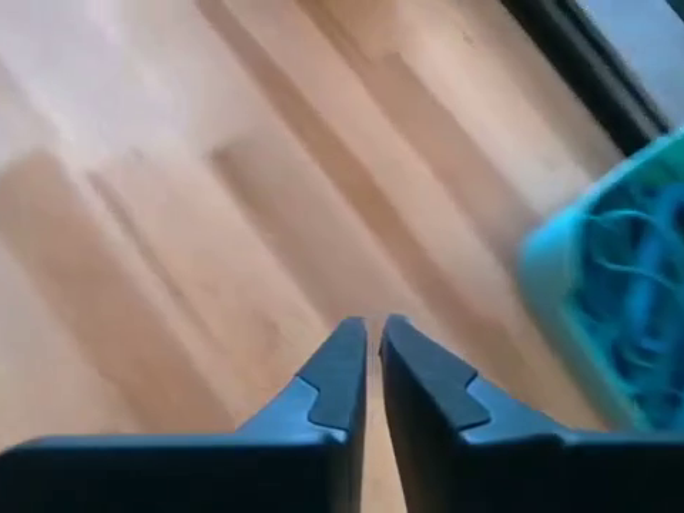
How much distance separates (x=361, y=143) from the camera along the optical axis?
229mm

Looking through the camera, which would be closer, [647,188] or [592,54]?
[647,188]

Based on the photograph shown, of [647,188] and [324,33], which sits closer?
[647,188]

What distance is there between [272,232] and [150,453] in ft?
0.60

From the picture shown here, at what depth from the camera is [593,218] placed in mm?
204

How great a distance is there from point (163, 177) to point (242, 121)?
0.150 feet

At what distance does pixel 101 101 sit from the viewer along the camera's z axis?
0.692ft

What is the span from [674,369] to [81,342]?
0.26 m

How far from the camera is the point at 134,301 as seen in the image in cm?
19.9

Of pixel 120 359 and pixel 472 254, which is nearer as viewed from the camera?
pixel 120 359

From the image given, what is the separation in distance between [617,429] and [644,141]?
146 millimetres

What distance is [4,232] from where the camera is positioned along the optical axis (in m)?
0.20

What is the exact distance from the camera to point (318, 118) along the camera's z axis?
22.7cm

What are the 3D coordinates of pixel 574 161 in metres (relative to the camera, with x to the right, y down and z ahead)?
(0.124, -0.050, 0.247)

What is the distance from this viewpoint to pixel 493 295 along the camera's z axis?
22.7 centimetres

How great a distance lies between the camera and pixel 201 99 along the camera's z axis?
219mm

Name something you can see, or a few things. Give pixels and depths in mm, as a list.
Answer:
- teal basket [669,285]: 209 mm

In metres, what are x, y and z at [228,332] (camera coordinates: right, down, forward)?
(-0.050, 0.034, 0.204)
